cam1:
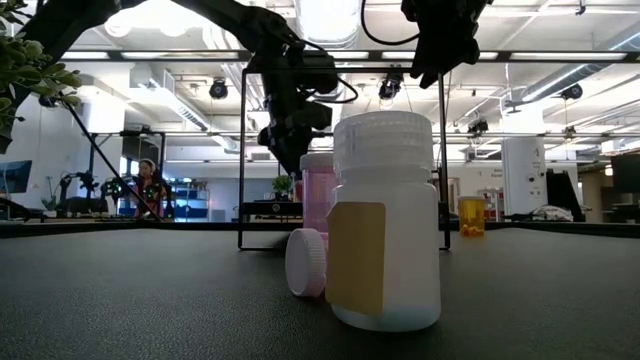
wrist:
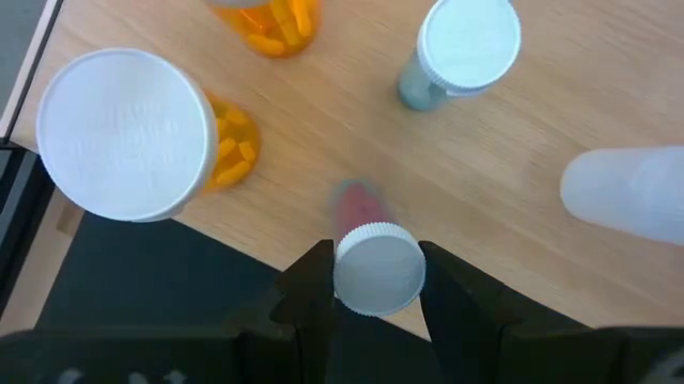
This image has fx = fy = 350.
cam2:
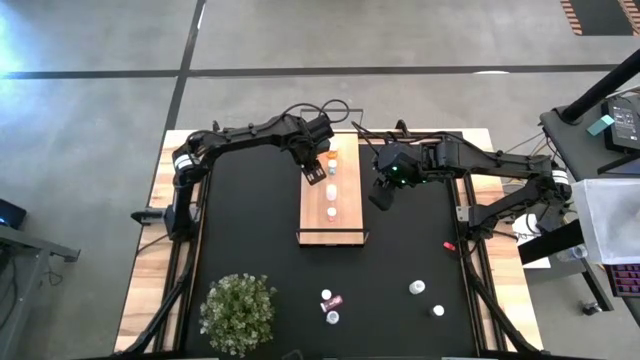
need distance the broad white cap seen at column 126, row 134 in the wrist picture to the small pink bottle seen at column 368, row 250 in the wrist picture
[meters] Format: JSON {"value_m": 0.068}
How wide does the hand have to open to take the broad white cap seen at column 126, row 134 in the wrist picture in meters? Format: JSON {"value_m": 0.044}
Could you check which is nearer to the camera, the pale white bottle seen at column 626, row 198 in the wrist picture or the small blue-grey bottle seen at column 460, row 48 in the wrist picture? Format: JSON {"value": "small blue-grey bottle"}
